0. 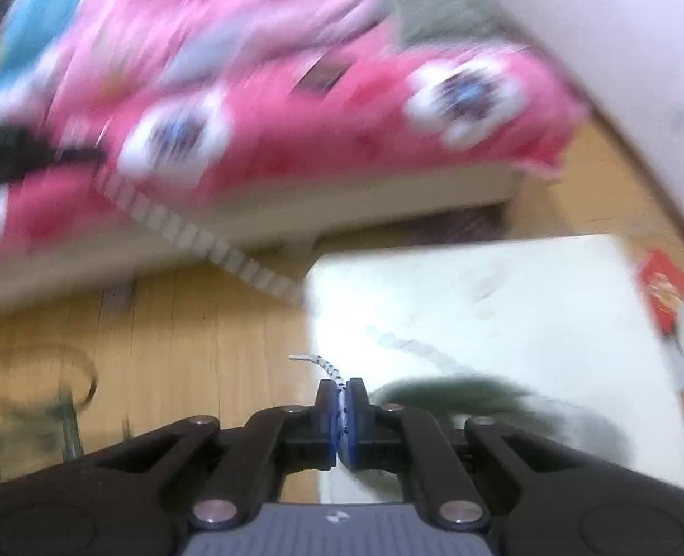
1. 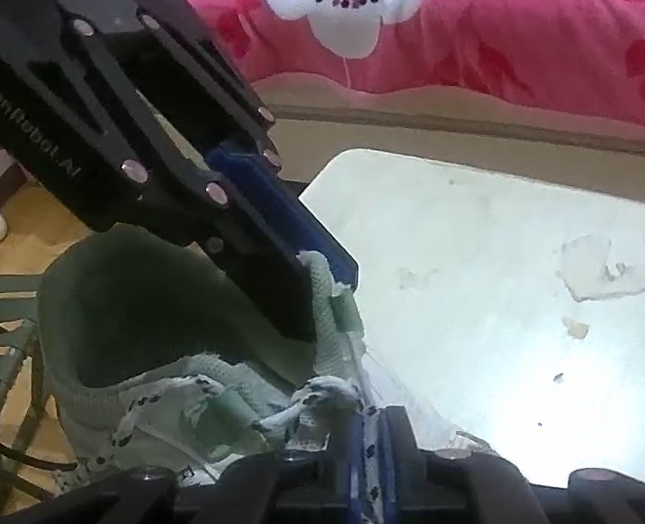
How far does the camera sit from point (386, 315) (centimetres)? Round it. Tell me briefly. Depth: 31 cm.
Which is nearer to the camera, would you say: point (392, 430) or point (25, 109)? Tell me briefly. It looks like point (392, 430) is nearer.
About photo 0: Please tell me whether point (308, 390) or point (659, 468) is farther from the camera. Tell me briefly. Point (308, 390) is further away.
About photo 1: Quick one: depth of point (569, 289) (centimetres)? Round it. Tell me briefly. Close to 29 cm.
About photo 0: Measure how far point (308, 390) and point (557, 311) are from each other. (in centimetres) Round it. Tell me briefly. Approximately 70 cm.
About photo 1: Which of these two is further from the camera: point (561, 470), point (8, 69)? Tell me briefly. Point (561, 470) sits farther back.
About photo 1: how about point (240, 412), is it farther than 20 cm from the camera no
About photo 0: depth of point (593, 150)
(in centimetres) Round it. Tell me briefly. It's roughly 135 cm from the lens.
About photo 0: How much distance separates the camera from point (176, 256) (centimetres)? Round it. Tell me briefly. Depth: 108 cm.
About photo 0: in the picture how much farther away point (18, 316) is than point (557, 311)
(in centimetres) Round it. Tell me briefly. That's about 78 cm.
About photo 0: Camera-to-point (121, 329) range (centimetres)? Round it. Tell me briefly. About 113 cm.
